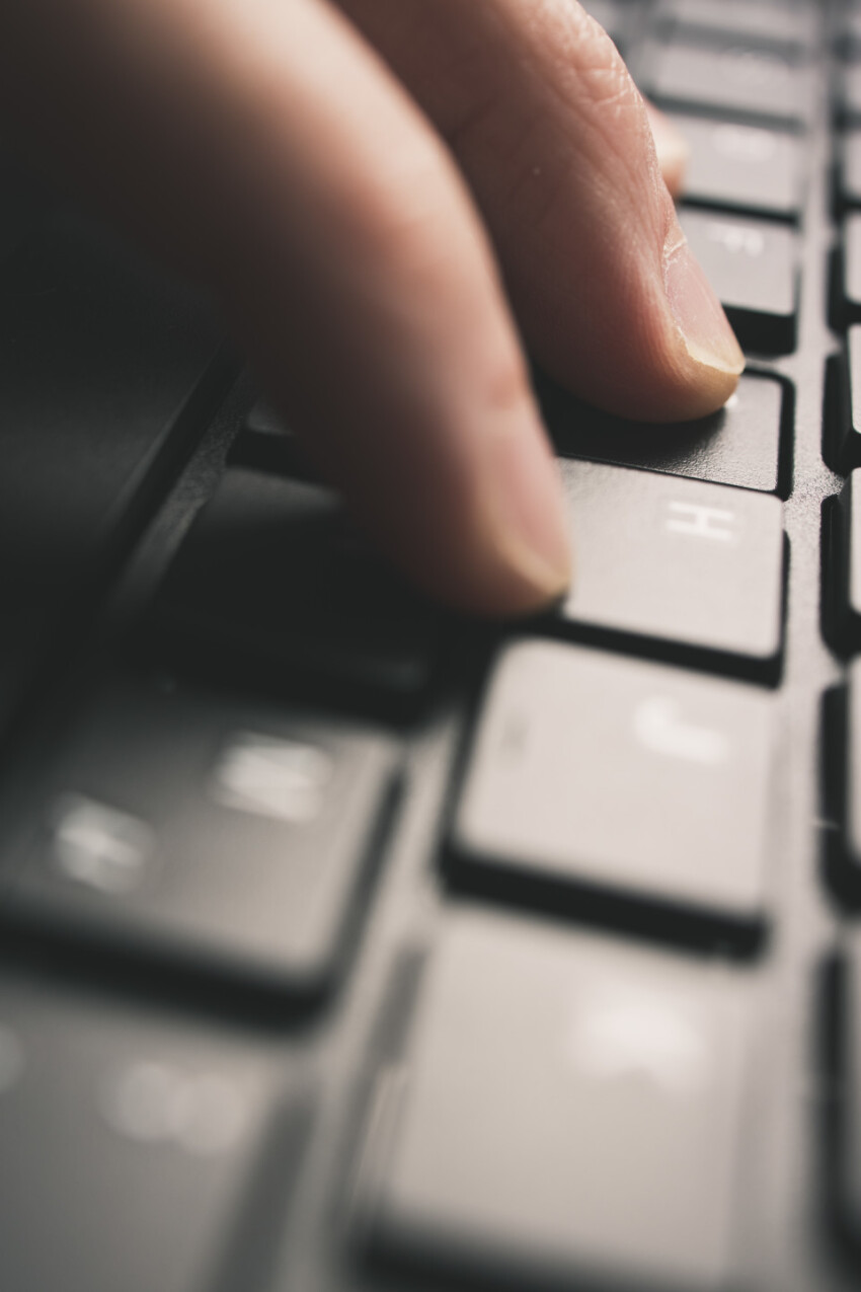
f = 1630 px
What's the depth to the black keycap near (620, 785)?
8.0 cm
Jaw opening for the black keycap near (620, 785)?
1.5 cm
